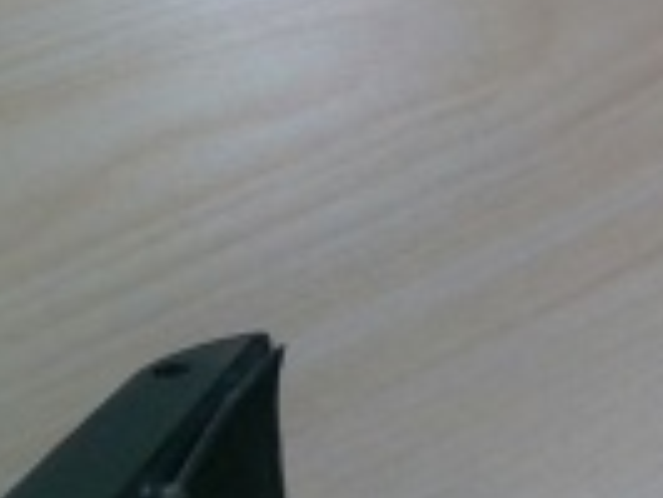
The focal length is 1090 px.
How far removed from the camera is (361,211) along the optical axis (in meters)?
0.16

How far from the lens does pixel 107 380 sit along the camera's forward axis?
143mm

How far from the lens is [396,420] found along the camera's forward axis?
0.14 m

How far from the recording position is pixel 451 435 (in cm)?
13.4

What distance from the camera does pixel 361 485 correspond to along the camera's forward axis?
13.0cm

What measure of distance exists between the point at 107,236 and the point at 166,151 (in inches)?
0.67

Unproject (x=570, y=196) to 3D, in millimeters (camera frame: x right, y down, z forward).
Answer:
(35, -8, 157)

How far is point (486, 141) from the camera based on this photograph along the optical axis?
0.17m

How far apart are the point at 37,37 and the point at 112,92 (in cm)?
1.8

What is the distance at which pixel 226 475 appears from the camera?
0.08 metres

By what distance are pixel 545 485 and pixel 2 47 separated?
0.11m

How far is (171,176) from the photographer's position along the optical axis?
0.16m

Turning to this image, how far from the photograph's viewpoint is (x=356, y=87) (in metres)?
0.17

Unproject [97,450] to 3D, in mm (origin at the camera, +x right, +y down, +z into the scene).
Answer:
(-15, 14, 76)

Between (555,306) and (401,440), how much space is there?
0.03 meters

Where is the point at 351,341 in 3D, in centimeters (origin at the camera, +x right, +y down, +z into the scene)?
(0.3, 1.2, 14.4)
